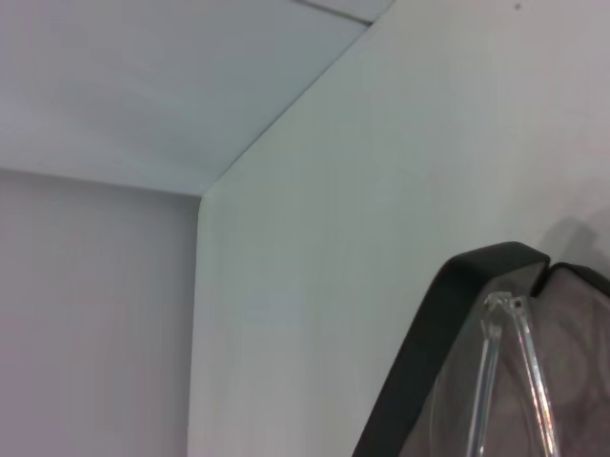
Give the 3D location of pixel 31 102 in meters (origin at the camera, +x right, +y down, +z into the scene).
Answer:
(-0.241, -0.110, 0.502)

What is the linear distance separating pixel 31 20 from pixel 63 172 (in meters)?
0.260

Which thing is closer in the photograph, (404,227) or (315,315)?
(404,227)

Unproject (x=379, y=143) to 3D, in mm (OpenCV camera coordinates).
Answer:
(46, -59, 388)

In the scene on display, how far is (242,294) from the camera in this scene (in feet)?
1.886

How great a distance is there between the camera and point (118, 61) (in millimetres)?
448

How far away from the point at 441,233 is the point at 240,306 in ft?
1.001

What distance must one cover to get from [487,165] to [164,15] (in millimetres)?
247

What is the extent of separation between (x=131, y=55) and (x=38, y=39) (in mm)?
64

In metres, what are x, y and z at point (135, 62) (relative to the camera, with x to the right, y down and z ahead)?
(-0.136, -0.130, 0.450)

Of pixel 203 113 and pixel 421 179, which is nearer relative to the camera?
pixel 421 179

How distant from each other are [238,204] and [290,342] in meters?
0.206

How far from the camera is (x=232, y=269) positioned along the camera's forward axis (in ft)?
2.012

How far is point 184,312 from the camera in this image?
703 millimetres

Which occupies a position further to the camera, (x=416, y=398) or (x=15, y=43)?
(x=15, y=43)

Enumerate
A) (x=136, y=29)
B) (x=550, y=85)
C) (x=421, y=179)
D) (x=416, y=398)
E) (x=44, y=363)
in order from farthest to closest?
1. (x=44, y=363)
2. (x=136, y=29)
3. (x=421, y=179)
4. (x=550, y=85)
5. (x=416, y=398)

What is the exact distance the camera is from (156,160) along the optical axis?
61.1 centimetres

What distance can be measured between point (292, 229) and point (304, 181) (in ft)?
0.141

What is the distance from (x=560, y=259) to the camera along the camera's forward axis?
0.245 metres

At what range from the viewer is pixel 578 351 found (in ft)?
0.737

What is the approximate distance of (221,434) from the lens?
57.8 cm

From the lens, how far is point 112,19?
0.402 metres

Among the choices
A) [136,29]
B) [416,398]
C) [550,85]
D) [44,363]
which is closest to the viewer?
[416,398]
